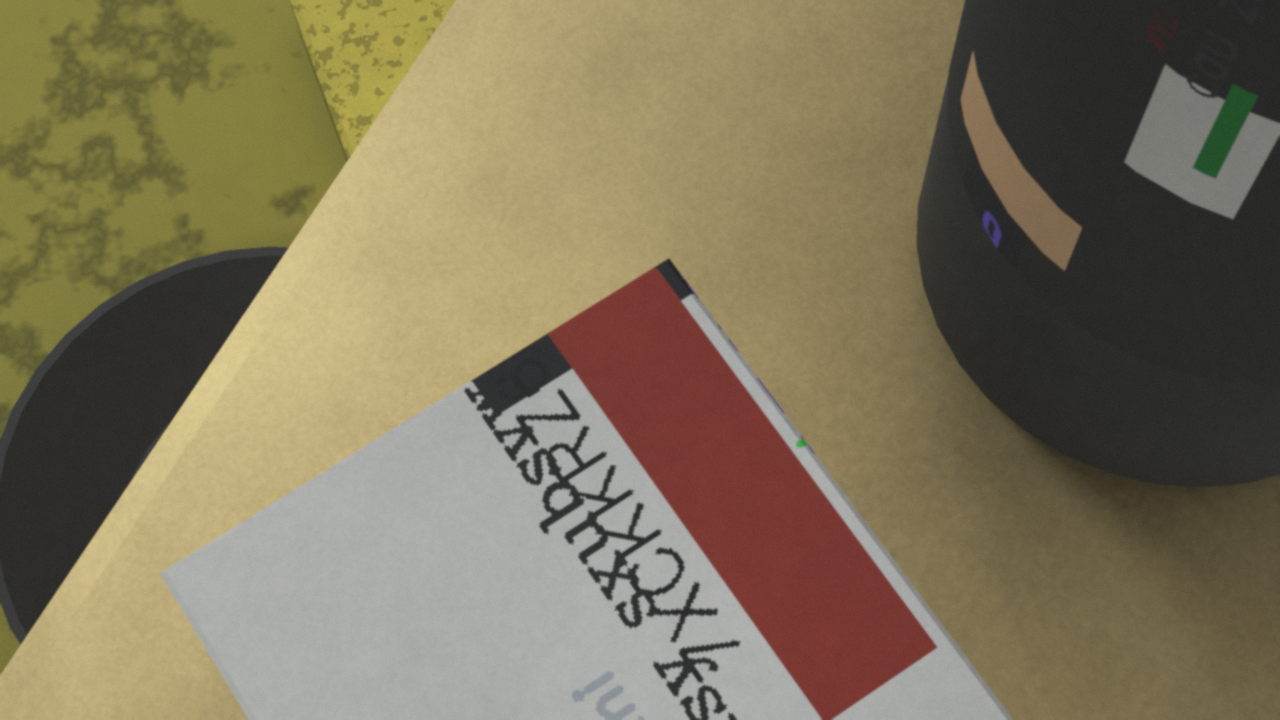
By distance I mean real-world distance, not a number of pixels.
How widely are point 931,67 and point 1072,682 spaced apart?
0.096 meters

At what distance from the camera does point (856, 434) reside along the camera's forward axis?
310 mm

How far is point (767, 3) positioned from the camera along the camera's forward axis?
0.336 m

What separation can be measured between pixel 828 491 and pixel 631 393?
0.028 meters

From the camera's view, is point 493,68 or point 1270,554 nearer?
point 1270,554

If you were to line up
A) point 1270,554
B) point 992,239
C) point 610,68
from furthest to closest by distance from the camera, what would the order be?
point 610,68
point 1270,554
point 992,239

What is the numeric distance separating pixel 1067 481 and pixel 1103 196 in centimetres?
7.3

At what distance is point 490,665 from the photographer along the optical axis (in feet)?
0.880

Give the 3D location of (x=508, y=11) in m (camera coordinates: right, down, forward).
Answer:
(-0.020, -0.054, 0.336)

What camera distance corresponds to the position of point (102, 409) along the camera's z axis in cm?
63.6

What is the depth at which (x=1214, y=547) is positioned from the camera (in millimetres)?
303

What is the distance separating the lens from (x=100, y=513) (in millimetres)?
630

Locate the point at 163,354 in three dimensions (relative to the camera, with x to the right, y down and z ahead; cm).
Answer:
(-14.0, -0.2, 64.2)

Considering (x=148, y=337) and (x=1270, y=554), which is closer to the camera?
(x=1270, y=554)

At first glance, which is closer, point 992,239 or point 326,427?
point 992,239

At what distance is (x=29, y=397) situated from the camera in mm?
624

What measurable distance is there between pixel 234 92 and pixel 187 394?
0.342 ft

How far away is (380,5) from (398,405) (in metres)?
0.373

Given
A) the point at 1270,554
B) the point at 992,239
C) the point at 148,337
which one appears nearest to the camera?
the point at 992,239

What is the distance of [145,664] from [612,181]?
9.7 centimetres

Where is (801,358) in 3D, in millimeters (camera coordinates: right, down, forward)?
(23, 0, 314)

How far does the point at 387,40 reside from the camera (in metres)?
0.660

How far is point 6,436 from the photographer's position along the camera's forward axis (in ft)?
2.034
